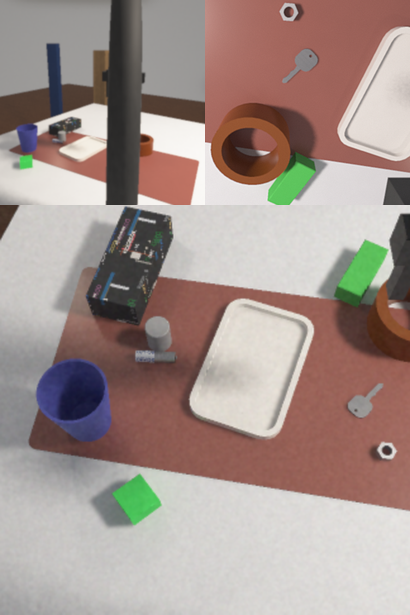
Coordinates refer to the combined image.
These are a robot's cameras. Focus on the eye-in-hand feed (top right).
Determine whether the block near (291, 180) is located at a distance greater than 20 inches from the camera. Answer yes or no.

no

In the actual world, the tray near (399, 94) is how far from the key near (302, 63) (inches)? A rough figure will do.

~6 inches

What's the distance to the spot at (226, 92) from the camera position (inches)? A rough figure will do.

~12 inches

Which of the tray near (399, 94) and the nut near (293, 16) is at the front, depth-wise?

the nut

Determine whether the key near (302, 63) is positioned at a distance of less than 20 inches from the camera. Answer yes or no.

yes

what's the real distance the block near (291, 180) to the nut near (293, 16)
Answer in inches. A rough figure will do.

~9 inches

